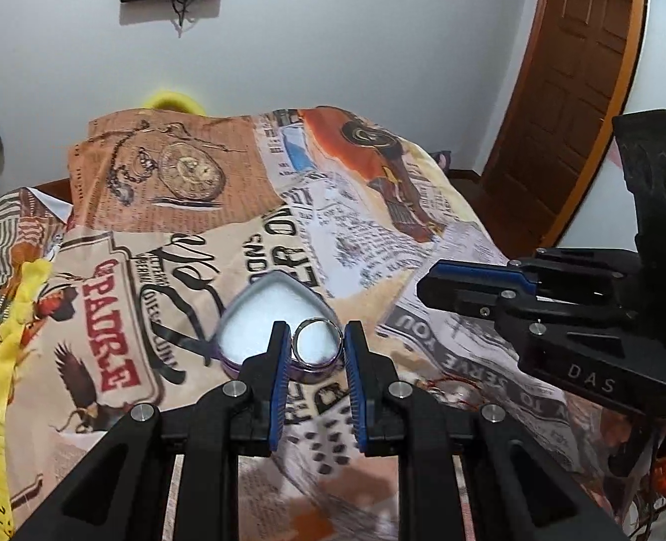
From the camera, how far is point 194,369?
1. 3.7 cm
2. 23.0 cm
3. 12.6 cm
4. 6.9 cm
2.
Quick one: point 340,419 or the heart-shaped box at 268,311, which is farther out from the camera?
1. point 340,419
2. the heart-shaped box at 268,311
2.
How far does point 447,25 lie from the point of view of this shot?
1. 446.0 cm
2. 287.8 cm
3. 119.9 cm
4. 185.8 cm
3.
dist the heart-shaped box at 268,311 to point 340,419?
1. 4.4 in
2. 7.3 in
1.
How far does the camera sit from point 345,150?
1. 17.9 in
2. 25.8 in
2.
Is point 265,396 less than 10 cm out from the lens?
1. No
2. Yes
2.
